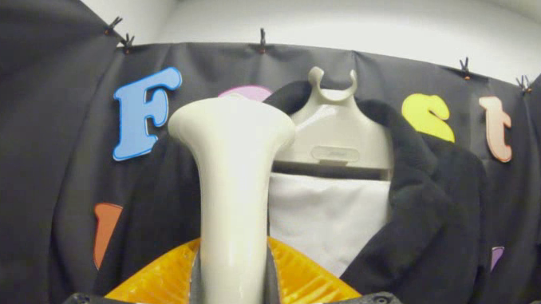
From the camera, how far is the surface at (x=233, y=4), in centimeters? -> About 137.3 cm
From the camera, how far is the black fuzzy jacket at (x=430, y=221), in centimeters? -> About 18.2 cm
From the camera, how far is the cream-white garment steamer at (x=231, y=227), in centimeters? -> About 11.5 cm
From the camera, how far is the surface at (x=213, y=203), in centimeters? -> About 12.3 cm
From the camera, how far is the surface at (x=306, y=93), in centimeters? -> About 28.6 cm
From the camera, how far is the surface at (x=251, y=48), in centimeters? -> About 88.2 cm
Calculate the distance from the cream-white garment steamer at (x=231, y=227) to the black fuzzy jacket at (x=430, y=221). Give it in centimeters. -> About 17.3 cm
